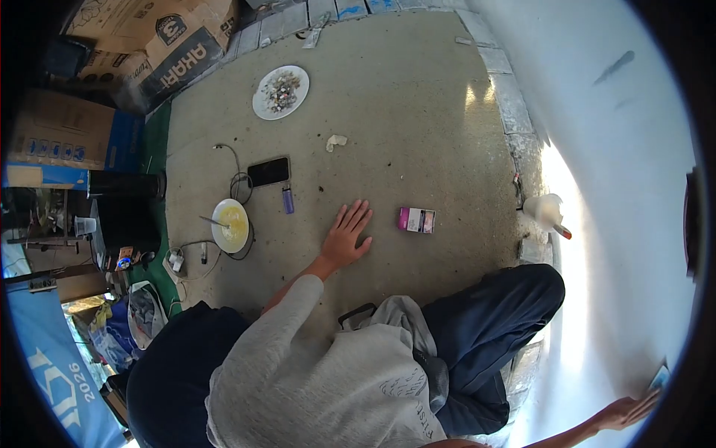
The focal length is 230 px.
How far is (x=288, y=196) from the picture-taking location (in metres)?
0.612

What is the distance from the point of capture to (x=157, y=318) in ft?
2.478

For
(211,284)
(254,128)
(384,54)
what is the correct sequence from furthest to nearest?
(211,284)
(254,128)
(384,54)

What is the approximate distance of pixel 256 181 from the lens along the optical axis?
188.9 cm

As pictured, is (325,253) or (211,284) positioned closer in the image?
(325,253)

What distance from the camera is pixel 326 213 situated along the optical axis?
60.8 centimetres

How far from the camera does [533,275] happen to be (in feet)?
1.127

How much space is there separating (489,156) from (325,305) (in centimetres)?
61.1

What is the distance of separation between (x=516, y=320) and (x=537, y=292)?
0.068 metres

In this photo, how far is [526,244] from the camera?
1.556 ft

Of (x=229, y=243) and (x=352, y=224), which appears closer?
(x=352, y=224)

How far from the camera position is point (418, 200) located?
0.554 m

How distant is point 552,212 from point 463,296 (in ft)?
1.065

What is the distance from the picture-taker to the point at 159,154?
746 millimetres

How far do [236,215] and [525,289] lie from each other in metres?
0.753

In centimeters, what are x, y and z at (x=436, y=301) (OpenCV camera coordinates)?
(18.2, 16.4, 45.0)

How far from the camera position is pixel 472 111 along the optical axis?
51.2 centimetres

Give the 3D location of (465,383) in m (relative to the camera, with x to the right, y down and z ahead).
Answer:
(0.305, 0.425, 0.452)

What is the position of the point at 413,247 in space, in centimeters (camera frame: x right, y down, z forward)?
(15.5, 5.4, 56.5)

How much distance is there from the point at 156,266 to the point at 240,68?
0.975 meters

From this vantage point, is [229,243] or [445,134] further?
[229,243]

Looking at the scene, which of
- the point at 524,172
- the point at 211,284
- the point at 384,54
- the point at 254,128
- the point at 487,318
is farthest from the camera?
the point at 211,284

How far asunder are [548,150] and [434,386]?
666 mm
